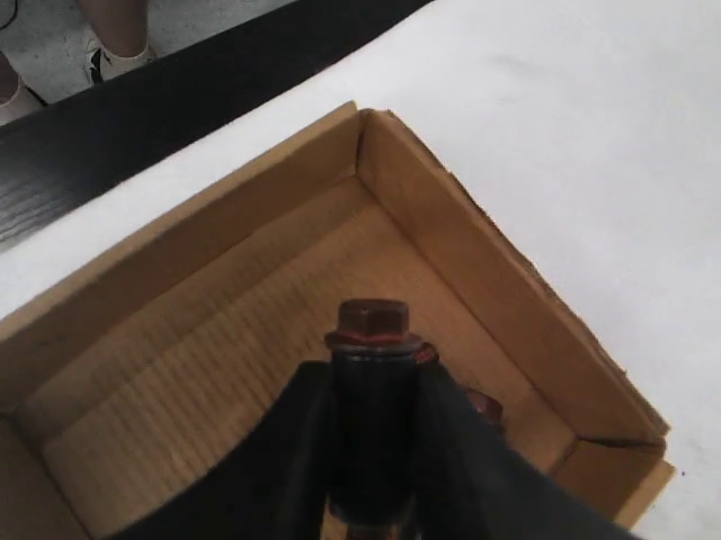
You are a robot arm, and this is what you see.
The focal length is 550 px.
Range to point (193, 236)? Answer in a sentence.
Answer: Point (193, 236) sits about 18.3 centimetres away.
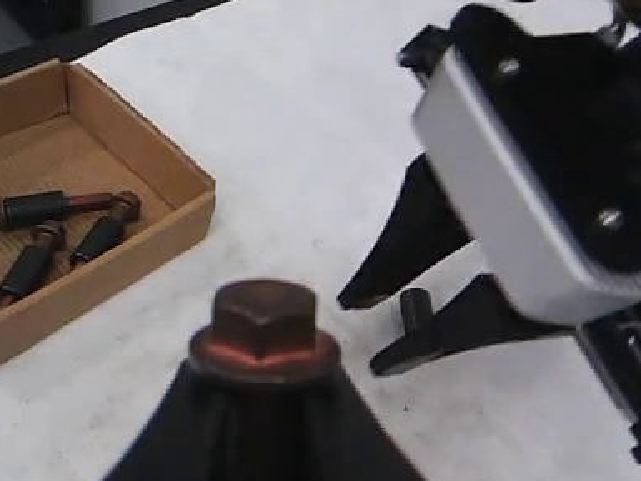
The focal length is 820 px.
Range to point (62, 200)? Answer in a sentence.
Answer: Point (62, 200) sits about 47.4 centimetres away.
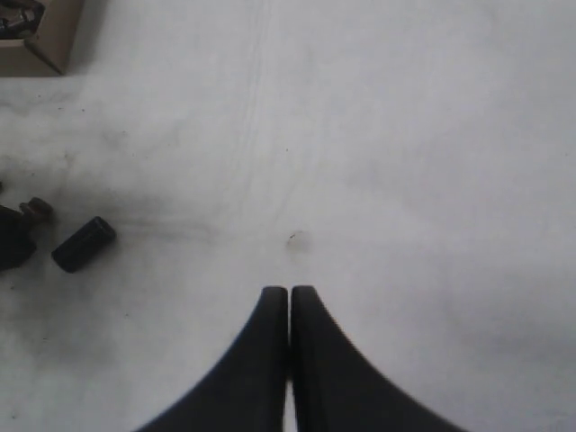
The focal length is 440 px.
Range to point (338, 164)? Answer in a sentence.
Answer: Point (338, 164) sits about 28.2 centimetres away.
